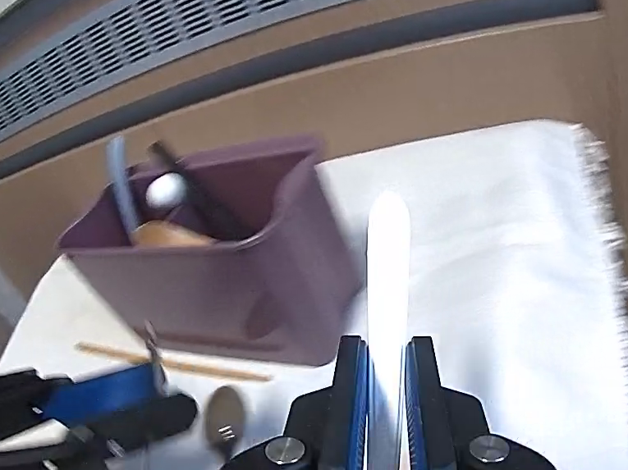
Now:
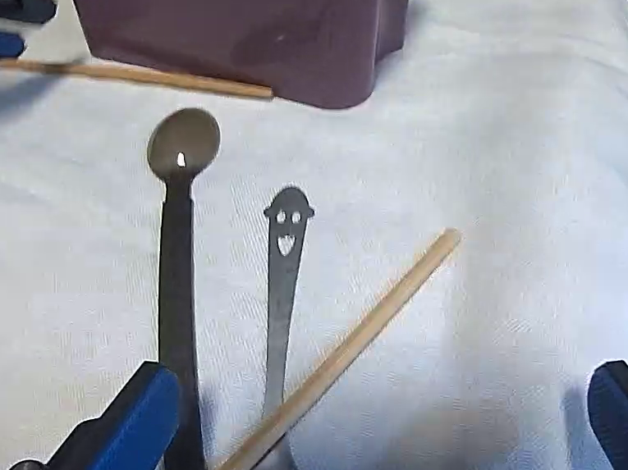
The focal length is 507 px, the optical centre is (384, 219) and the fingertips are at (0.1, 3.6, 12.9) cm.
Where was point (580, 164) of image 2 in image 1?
[514, 375]
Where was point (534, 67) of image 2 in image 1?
[471, 272]
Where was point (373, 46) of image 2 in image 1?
[330, 309]
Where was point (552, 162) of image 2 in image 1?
[492, 378]
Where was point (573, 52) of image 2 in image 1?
[502, 242]
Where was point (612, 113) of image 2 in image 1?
[539, 303]
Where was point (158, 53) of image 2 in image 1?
[189, 343]
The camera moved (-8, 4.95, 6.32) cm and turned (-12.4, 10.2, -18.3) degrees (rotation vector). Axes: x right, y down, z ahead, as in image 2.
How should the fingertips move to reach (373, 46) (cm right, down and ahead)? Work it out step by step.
Match in image 1: (330, 309)
Lens distortion: small
With the camera's turn undone = (330, 309) rotated by (12.4, -10.2, 18.3) degrees = (229, 164)
Shift in x = 229 - 373 = -144 px
Pixels from centre = 229 - 384 = -155 px
Depth = (focal length * move right - pixels from centre * move ahead) / shift = (507 * (-8) - (-155) * 6.32) / (-144) = (-4056 - (-979.6)) / (-144) = -3076.4 / (-144) = 21.4 cm
Right of the camera ≈ -0.4 cm
Down from the camera ≈ -7.7 cm
From the fingertips = (right, down, depth) - fingertips = (-0.4, -7.7, 21.4) - (0.1, 3.6, 12.9) = (-0.5, -11.3, 8.5) cm
Between the fingers? no
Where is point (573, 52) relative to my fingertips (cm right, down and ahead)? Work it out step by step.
Match in image 1: (502, 242)
Lens distortion: too large to triangulate
Depth ≈ 25.1 cm
Right of the camera ≈ 10.3 cm
Down from the camera ≈ -9.1 cm
From the fingertips = (right, down, depth) - fingertips = (10.3, -9.1, 25.1) - (0.1, 3.6, 12.9) = (10.2, -12.7, 12.2) cm
Between the fingers? no
